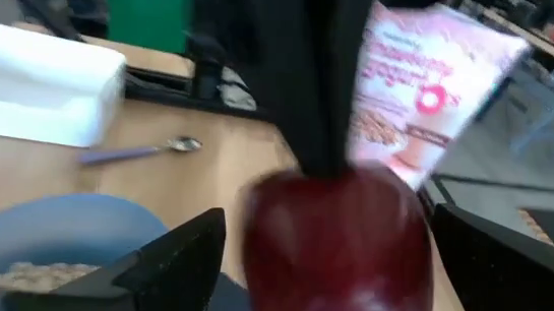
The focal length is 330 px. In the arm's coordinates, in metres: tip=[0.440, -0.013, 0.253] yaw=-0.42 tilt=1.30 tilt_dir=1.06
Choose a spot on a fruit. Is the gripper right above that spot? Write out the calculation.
Fruit: pixel (339, 253)
Going straight down, the gripper lands at: (323, 226)
Error right in the picture ≈ 0.000 m
Error up in the picture ≈ -0.019 m
Picture right, in the arm's axes = (cos(yaw), sin(yaw)) = (cos(-0.42), sin(-0.42)) = (0.913, -0.408)
Picture up, in the arm's axes = (-sin(yaw), cos(yaw)) = (0.408, 0.913)
Move = error right · picture right + error up · picture up = 0.000 · (0.913, -0.408) + (-0.019) · (0.408, 0.913) = (-0.008, -0.017) m
Goal = tip + move = (0.440, -0.013) + (-0.008, -0.017) = (0.432, -0.030) m
Length of the move = √((-0.008)² + (-0.017)²) = 0.019 m
Lined up (within 0.02 m)? 0.019 < 0.02, so yes
